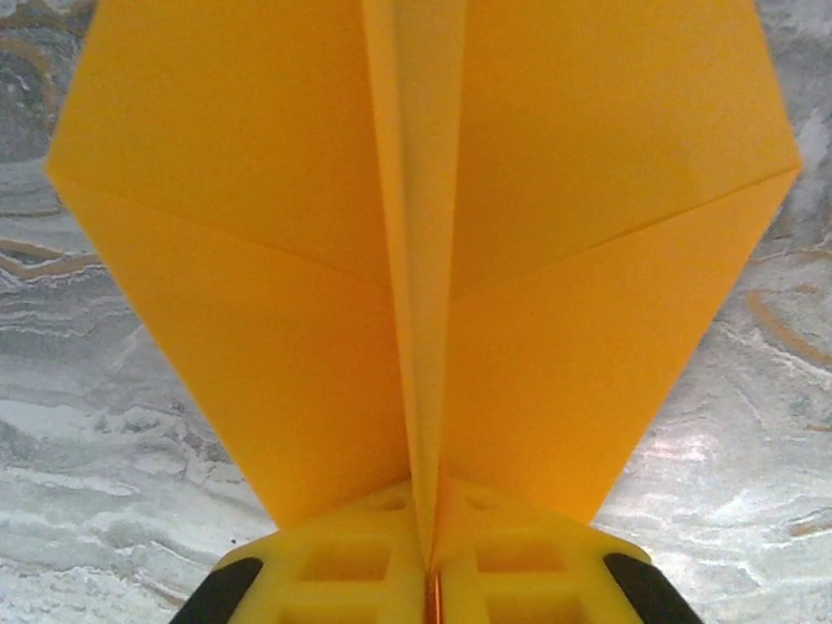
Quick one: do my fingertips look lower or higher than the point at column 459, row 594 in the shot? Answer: Higher.
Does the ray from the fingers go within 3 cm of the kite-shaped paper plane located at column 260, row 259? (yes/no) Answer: No.
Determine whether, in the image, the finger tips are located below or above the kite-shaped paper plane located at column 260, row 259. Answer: Below.
